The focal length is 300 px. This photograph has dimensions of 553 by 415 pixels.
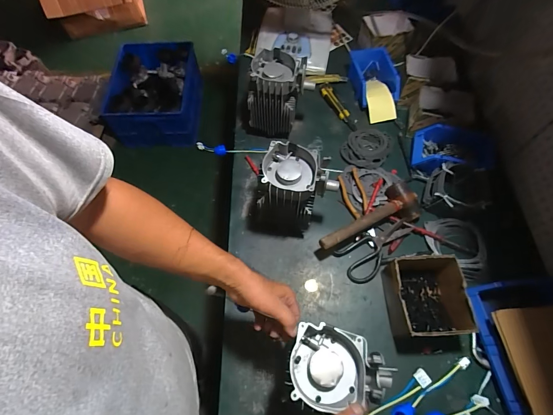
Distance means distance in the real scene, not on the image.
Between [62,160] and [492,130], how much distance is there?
3.313ft

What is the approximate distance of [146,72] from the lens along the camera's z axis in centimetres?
174.9

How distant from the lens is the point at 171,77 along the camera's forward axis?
1.77 meters

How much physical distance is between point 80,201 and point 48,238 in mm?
114

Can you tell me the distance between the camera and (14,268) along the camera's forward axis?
17.2cm

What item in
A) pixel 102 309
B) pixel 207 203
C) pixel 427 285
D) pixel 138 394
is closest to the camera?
pixel 102 309

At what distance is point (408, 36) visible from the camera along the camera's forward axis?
953 mm

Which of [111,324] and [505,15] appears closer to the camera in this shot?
[111,324]

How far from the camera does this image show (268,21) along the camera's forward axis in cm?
107.2

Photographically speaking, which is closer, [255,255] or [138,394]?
[138,394]

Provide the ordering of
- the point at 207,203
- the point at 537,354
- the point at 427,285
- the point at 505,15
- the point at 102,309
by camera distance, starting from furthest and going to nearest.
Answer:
the point at 207,203
the point at 505,15
the point at 427,285
the point at 537,354
the point at 102,309

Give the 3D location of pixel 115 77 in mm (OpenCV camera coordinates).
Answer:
(-887, -715, 1674)

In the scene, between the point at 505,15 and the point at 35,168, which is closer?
the point at 35,168

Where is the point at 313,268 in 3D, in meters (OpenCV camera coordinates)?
(0.089, 0.145, 0.724)

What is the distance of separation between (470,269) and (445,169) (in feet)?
0.79

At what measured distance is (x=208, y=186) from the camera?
5.456 ft

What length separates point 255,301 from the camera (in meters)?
0.47

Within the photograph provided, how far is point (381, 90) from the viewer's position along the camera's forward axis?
0.91 m

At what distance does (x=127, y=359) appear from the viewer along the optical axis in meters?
0.25

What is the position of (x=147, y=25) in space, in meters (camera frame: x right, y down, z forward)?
(-0.943, -1.328, 2.221)

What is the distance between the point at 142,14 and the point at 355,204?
226.3 centimetres

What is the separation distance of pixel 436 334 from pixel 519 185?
0.48 metres

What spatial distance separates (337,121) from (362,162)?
16.7 centimetres
